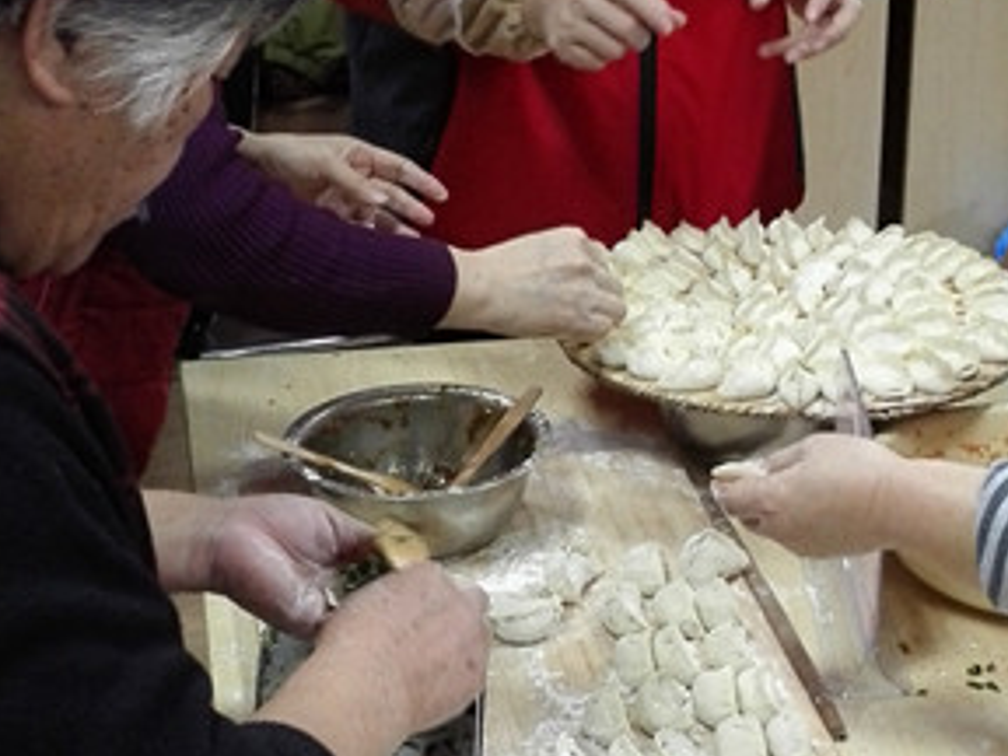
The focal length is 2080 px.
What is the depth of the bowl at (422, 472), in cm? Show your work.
Edge pixels: (277, 438), (540, 438)
Actual span ≈ 17.1 cm
Span in the image = 540 - 277 = 263 px
Depth = focal length × actual span / span in the image = 2080 × 17.1 / 263 = 135.2 cm
